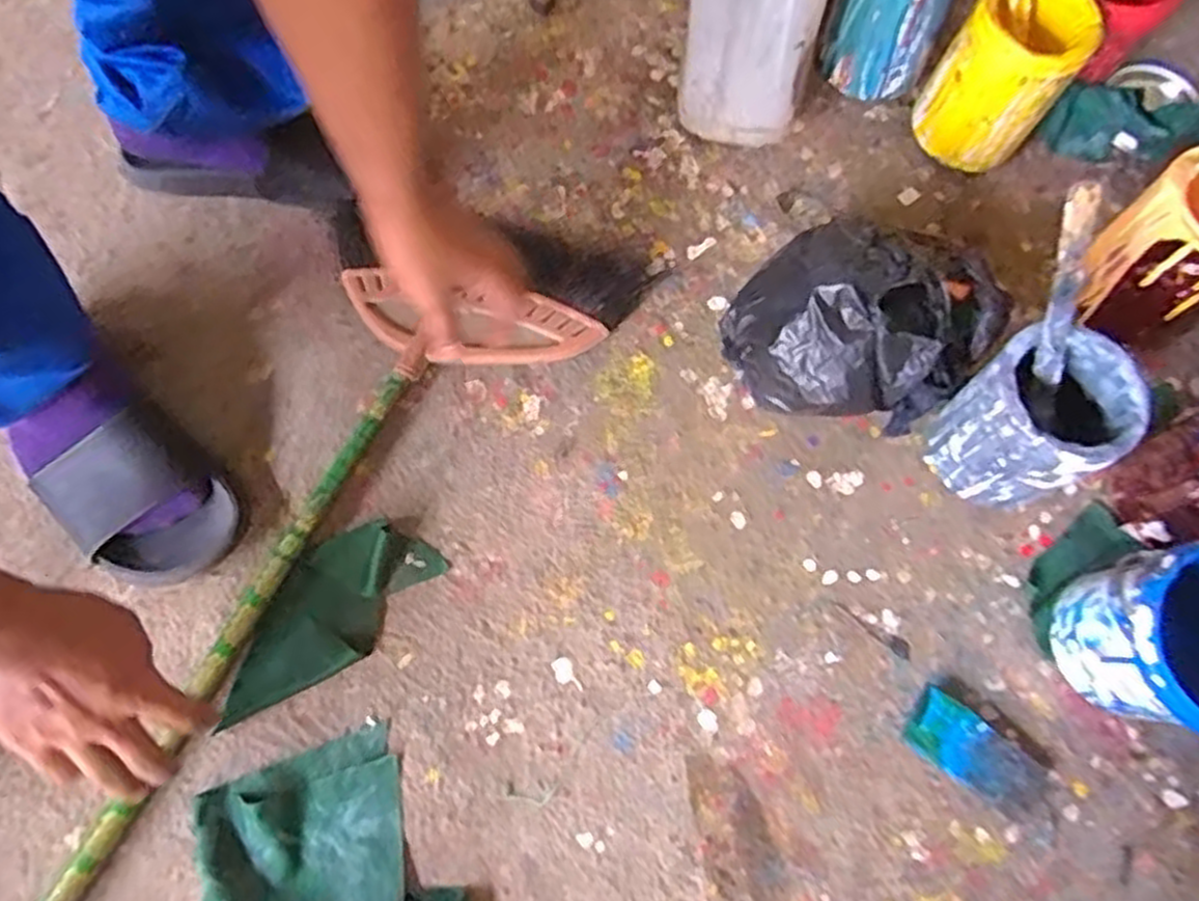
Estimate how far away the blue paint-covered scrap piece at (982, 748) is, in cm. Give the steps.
Edges: (912, 708), (1039, 797)
Actual size ≈ 11.5 cm
Size in the image = √((1039 - 912)² + (797 - 708)²) = 155 px
Focal length ≈ 800 px
Distance from the camera = focal length × actual size / size in the image = 800 × 11.5 / 155 = 59.4 cm
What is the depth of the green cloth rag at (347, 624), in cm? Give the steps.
Edges: (400, 531), (216, 731)
Actual size ≈ 20.8 cm
Size in the image = √((400 - 216)² + (731 - 531)²) = 272 px
Distance from the camera = focal length × actual size / size in the image = 800 × 20.8 / 272 = 61.2 cm
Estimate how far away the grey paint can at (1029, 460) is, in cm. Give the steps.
Edges: (961, 499), (1117, 345)
Actual size ≈ 16.8 cm
Size in the image = √((1117 - 961)² + (499 - 345)²) = 219 px
Distance from the camera = focal length × actual size / size in the image = 800 × 16.8 / 219 = 61.4 cm
